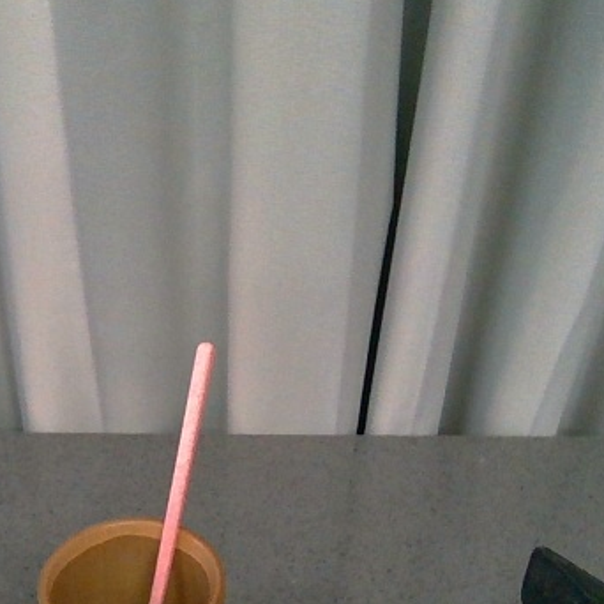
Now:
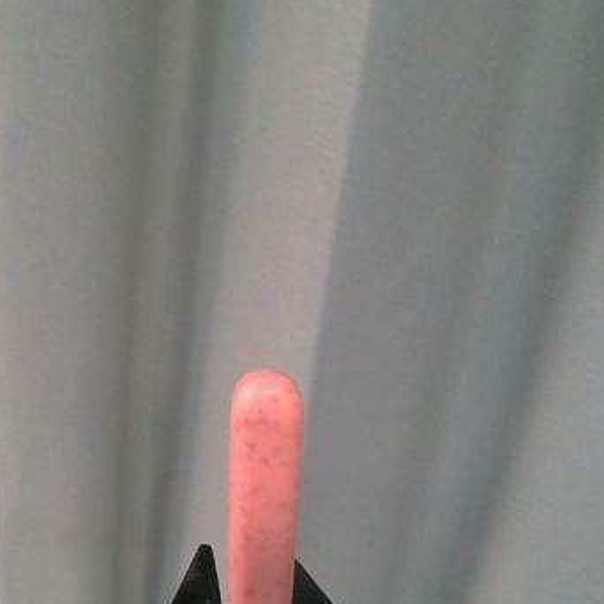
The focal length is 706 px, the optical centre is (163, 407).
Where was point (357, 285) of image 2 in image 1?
[85, 33]
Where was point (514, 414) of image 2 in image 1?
[229, 132]
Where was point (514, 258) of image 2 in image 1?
[205, 7]
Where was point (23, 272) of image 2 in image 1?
out of view
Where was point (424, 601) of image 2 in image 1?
[203, 301]
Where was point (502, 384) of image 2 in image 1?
[218, 111]
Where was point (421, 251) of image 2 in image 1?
[129, 4]
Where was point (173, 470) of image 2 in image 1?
out of view
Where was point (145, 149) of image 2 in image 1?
out of view
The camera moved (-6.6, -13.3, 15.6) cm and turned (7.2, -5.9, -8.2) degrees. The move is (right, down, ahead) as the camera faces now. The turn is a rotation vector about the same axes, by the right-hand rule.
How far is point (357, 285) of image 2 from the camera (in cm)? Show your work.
In image 1: (85, 33)
Lens distortion: small
Without the rotation = (85, 33) rotated by (-7.2, 5.9, 8.2) degrees = (205, 139)
Shift in x = 205 − 357 = -152 px
Pixels from centre = 205 − 163 = 42 px
Depth = (focal length × move right − pixels from centre × move ahead) / shift = (706 × (-6.6) − 42 × 15.6) / (-152) = (-4659.6 − 655.2) / (-152) = -5314.8 / (-152) = 35.0 cm
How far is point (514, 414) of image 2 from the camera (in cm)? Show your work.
In image 1: (229, 132)
Lens distortion: small
Without the rotation = (229, 132) rotated by (-7.2, 5.9, 8.2) degrees = (331, 243)
Shift in x = 331 − 514 = -183 px
Pixels from centre = 331 − 163 = 168 px
Depth = (focal length × move right − pixels from centre × move ahead) / shift = (706 × (-6.6) − 168 × 15.6) / (-183) = (-4659.6 − 2620.8) / (-183) = -7280.4 / (-183) = 39.8 cm
